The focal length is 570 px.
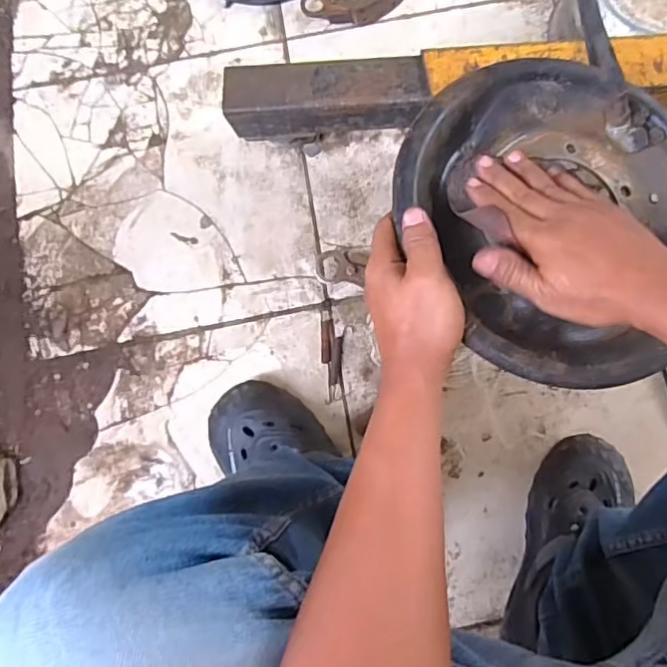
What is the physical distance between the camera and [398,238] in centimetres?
40.8

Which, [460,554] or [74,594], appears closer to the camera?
[74,594]

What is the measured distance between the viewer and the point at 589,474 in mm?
628

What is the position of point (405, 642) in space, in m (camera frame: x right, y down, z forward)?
(0.036, 0.142, 0.281)

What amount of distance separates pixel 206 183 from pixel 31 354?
1.034 feet

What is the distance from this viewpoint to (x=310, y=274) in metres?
0.77

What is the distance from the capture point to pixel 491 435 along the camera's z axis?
27.58 inches

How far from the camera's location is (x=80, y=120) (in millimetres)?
853

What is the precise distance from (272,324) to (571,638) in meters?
0.48

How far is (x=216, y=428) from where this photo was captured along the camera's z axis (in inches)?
28.12

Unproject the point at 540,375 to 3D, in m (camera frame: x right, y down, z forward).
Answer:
(0.147, 0.029, 0.387)

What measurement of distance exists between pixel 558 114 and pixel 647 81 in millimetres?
220

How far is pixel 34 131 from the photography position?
2.820 ft

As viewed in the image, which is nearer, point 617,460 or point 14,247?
point 617,460

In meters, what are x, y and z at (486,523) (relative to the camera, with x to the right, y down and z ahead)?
(0.187, 0.224, 0.691)

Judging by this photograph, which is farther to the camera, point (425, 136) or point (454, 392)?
point (454, 392)

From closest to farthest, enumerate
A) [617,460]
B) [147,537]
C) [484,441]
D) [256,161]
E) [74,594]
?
[74,594] → [147,537] → [617,460] → [484,441] → [256,161]

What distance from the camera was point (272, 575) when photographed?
34.2 cm

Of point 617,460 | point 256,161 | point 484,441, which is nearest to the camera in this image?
point 617,460

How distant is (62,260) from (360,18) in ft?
1.75

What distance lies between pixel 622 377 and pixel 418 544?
192 mm

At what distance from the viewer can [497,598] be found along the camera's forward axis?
26.52 inches

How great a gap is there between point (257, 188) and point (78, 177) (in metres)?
0.26
